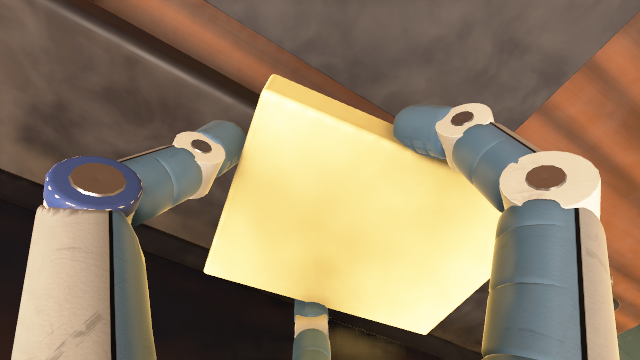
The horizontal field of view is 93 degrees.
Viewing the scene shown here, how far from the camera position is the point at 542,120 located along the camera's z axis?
12.48 inches

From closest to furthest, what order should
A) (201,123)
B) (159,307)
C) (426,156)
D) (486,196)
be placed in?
(486,196) → (426,156) → (159,307) → (201,123)

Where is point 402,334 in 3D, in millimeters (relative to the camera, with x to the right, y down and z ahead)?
(95, 178, 355)

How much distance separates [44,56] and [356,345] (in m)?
0.376

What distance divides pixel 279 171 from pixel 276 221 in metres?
0.025

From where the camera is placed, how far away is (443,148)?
10.0cm

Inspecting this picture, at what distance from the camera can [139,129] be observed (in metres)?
0.285

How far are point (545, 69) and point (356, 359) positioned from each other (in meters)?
0.316

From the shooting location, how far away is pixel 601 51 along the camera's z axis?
27.9 cm

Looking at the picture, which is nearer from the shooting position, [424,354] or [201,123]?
[201,123]

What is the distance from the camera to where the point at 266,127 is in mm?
108

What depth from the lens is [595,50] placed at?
262 mm

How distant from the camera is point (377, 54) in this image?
0.266 meters

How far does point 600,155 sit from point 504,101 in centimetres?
15.3

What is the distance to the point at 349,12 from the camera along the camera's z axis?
249 millimetres

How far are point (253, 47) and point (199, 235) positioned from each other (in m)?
0.217

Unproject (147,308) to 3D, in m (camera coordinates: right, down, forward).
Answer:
(-0.033, 0.025, 0.059)

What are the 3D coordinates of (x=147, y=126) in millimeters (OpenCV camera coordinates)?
(-159, -49, 283)

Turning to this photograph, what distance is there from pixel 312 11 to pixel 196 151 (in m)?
0.201

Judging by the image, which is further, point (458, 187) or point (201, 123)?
point (201, 123)

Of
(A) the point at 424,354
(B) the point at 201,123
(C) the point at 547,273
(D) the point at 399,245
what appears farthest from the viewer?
(A) the point at 424,354

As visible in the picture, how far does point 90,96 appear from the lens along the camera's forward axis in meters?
0.268

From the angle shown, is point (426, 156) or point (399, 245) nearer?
point (426, 156)
